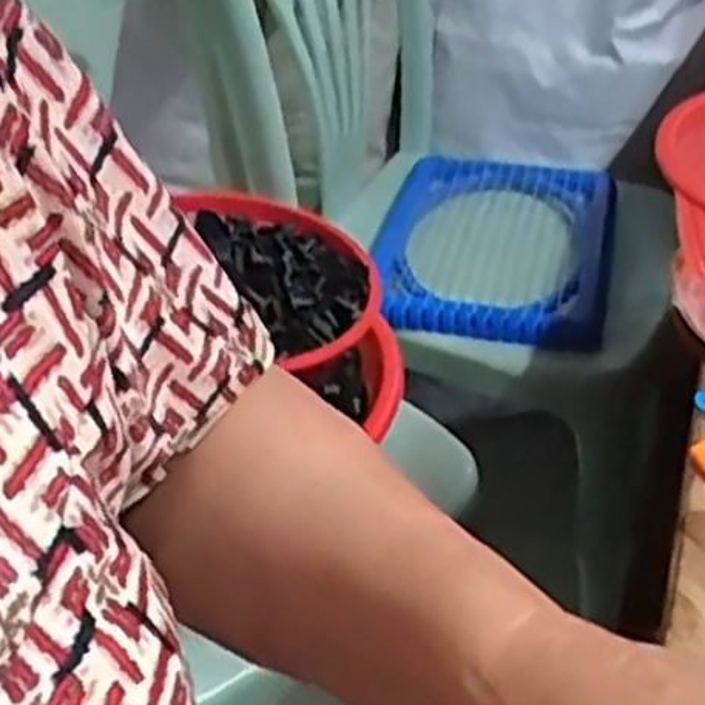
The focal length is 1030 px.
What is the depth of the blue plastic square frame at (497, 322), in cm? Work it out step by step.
Endpoints: (369, 252), (612, 252)
Physical size ≈ 26.0 cm
Size in the image = 612 - 369 = 243 px
Distance = focal length * physical size / size in the image = 1030 * 26.0 / 243 = 110.2 cm
